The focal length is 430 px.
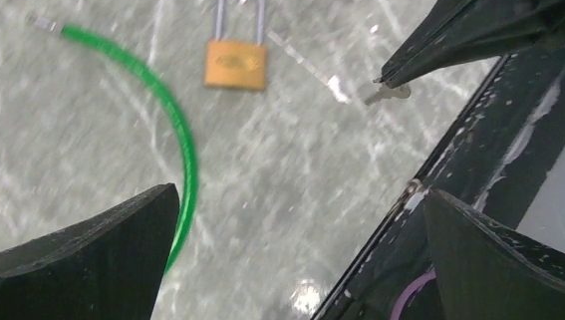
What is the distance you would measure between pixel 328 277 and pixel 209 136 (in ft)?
0.586

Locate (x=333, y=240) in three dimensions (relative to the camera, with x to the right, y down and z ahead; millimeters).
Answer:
(51, 80, 426)

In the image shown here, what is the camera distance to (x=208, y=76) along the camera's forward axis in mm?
412

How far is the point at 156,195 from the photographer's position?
136mm

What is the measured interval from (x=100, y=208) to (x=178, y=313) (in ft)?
0.383

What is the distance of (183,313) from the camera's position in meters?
0.397

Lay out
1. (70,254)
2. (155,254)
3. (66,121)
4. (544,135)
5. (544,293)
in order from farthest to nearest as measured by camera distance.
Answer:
(544,135) > (66,121) > (155,254) > (70,254) > (544,293)

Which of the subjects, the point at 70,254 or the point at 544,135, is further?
the point at 544,135

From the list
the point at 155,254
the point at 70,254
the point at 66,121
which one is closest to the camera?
the point at 70,254

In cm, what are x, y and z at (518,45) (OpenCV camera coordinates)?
(12.0, -5.8, 20.7)

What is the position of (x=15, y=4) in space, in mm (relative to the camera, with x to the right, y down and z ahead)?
(-243, -142, 407)

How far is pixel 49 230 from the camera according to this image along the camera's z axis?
38.9 cm

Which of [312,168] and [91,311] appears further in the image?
[312,168]

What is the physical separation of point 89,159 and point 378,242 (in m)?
0.285

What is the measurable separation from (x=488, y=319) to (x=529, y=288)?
2.3 centimetres

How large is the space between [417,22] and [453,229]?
0.406 metres

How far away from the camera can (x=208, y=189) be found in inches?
16.28

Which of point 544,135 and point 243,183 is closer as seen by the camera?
point 243,183

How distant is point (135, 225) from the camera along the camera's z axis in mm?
120

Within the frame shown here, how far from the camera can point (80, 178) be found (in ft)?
1.304

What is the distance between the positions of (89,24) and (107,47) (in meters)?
0.033

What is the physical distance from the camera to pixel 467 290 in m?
0.107

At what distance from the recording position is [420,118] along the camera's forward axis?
1.499ft
